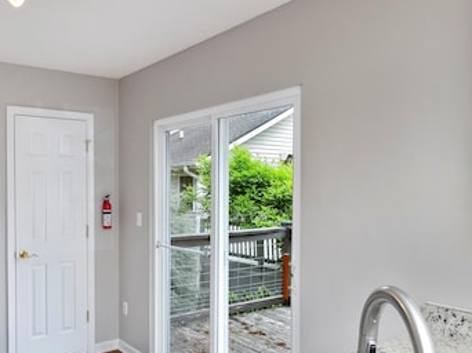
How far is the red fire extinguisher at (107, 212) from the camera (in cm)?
392.6
